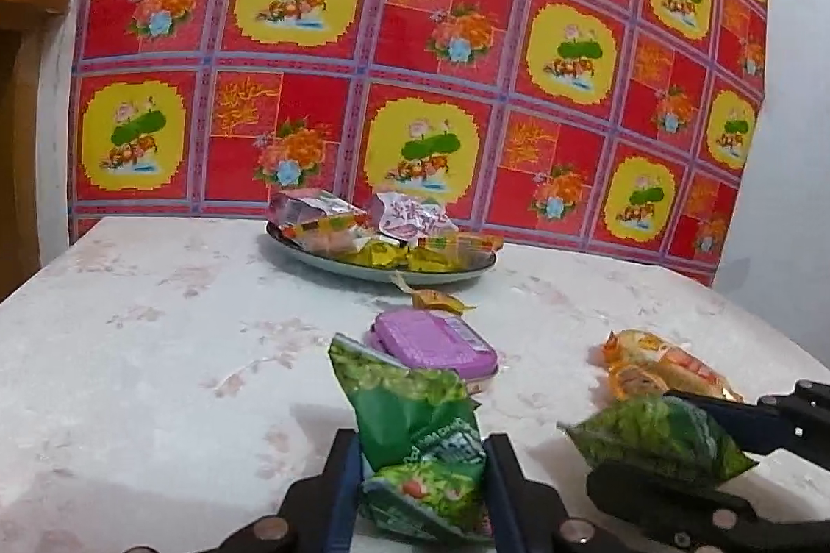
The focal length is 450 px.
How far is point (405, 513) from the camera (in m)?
0.107
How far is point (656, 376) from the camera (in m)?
0.207
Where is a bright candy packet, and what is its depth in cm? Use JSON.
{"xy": [418, 427], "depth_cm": 11.9}
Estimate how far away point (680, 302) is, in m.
0.374
